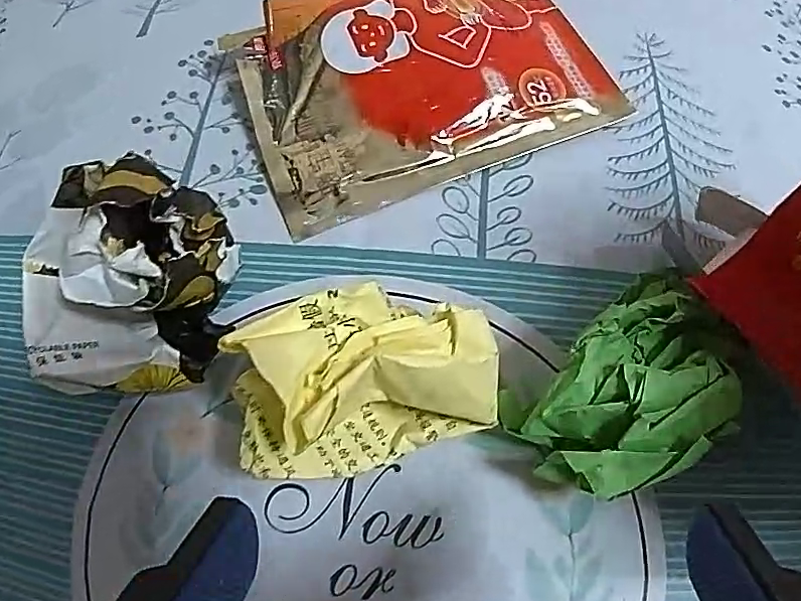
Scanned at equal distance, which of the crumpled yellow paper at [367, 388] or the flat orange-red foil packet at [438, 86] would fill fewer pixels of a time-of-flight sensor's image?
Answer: the crumpled yellow paper
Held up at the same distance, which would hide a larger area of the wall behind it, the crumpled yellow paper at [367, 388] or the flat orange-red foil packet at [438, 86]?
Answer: the flat orange-red foil packet
